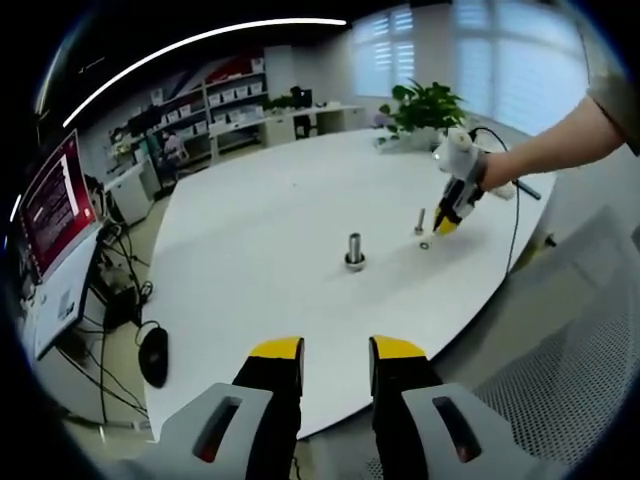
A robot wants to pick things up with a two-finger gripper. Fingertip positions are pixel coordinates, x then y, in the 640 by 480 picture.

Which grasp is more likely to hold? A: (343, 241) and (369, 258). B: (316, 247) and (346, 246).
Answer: A

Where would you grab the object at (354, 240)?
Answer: [[343, 253], [366, 250]]

